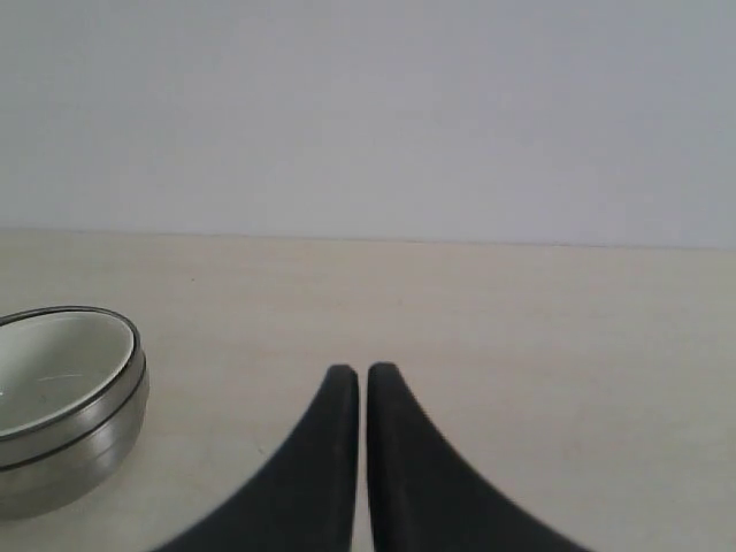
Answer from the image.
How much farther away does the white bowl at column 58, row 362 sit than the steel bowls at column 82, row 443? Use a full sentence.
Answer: Measured from the camera, the white bowl at column 58, row 362 sits behind the steel bowls at column 82, row 443 by 84 mm.
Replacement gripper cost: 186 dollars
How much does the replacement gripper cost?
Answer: 186 dollars
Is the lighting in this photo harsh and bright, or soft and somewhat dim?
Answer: Soft and somewhat dim
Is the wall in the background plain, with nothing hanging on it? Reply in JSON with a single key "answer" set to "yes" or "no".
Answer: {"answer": "yes"}
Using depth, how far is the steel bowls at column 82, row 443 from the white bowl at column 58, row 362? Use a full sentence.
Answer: The vector from the steel bowls at column 82, row 443 to the white bowl at column 58, row 362 has a length of 106 mm.
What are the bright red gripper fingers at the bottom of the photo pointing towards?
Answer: The gripper fingers are black, not red.
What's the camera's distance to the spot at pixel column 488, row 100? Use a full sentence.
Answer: The distance from the camera to the spot at pixel column 488, row 100 comes out to 622 mm.
